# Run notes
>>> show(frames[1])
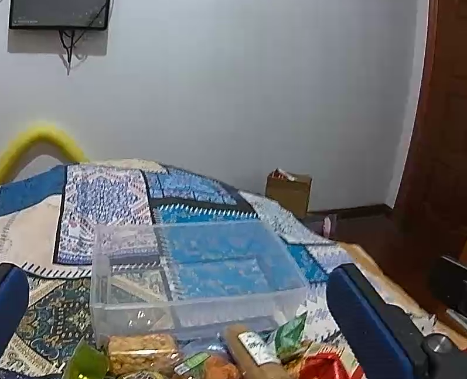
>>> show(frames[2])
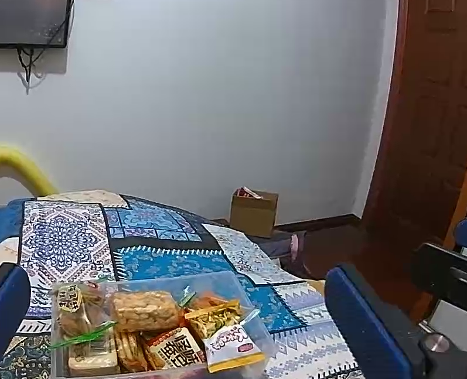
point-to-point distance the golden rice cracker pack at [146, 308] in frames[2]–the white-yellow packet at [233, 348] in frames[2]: 0.1 m
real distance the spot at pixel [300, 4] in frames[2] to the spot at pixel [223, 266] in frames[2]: 1.5 m
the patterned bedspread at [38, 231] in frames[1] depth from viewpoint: 0.5 m
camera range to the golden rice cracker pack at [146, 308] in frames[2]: 0.4 m
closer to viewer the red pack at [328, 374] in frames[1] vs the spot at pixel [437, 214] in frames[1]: the red pack at [328, 374] in frames[1]
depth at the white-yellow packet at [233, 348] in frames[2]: 0.4 m
